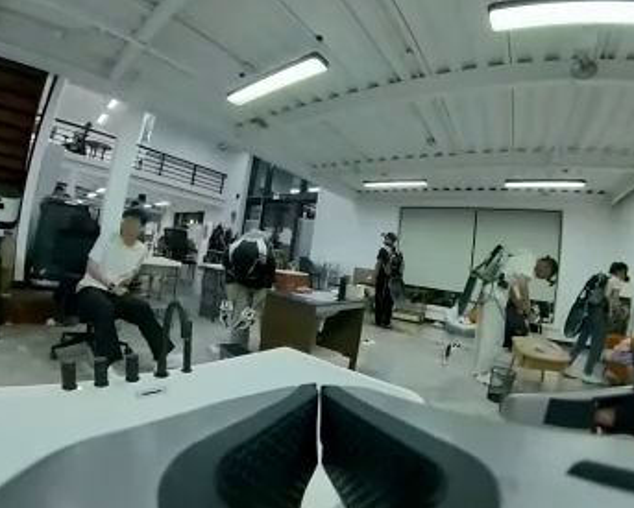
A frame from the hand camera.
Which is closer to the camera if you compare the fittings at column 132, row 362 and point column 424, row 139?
fittings at column 132, row 362
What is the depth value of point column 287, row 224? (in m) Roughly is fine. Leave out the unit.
5.7
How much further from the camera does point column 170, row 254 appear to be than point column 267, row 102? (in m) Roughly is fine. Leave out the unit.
1.4
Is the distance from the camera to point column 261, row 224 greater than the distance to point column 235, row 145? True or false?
True.
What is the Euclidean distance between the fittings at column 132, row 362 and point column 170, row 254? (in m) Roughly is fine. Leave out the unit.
4.4
